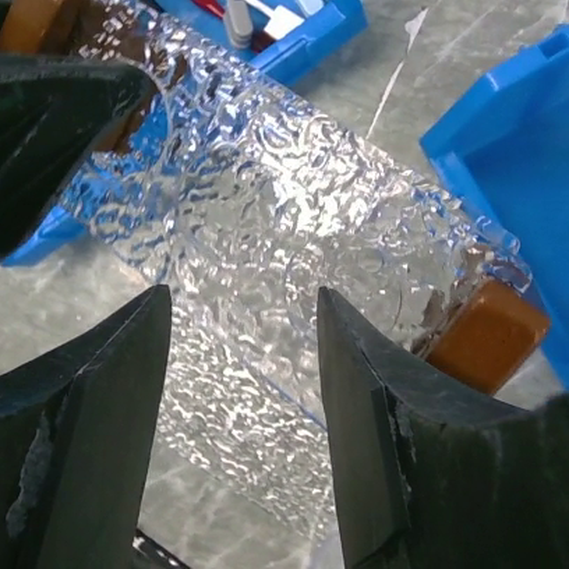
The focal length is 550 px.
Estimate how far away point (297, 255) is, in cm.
18.7
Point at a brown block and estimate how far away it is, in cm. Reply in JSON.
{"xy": [497, 328], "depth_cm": 14.4}
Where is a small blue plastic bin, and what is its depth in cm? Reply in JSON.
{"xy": [568, 144], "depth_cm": 33.3}
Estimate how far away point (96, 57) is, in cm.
18.8
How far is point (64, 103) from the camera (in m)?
0.17
